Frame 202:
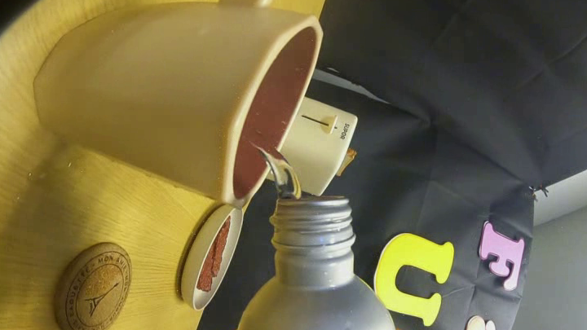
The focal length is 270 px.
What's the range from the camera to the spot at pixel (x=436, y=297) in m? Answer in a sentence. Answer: In camera coordinates, the spot at pixel (x=436, y=297) has a depth of 0.655 metres.
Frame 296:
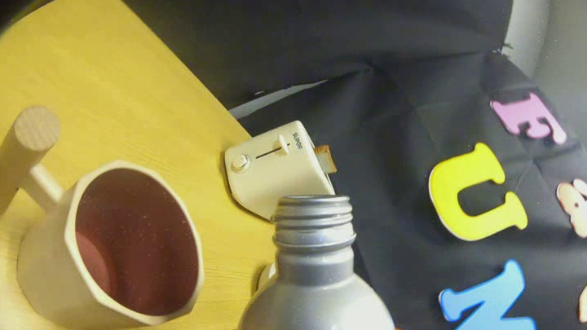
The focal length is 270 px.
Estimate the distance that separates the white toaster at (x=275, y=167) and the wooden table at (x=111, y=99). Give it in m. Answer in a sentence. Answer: A string stretched from the white toaster at (x=275, y=167) to the wooden table at (x=111, y=99) would measure 0.271 metres.
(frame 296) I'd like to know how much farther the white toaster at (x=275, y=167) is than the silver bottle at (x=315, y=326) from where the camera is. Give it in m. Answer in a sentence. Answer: The distance from the camera to the white toaster at (x=275, y=167) exceeds that to the silver bottle at (x=315, y=326) by 0.355 metres.
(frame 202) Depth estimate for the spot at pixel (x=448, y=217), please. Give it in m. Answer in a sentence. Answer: The camera is separated from the spot at pixel (x=448, y=217) by 0.802 metres.
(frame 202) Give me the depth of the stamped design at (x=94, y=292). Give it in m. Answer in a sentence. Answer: The range from the camera to the stamped design at (x=94, y=292) is 0.129 metres.
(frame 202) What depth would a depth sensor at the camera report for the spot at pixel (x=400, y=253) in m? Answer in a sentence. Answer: Along the camera's viewing axis, the spot at pixel (x=400, y=253) is 0.700 metres out.
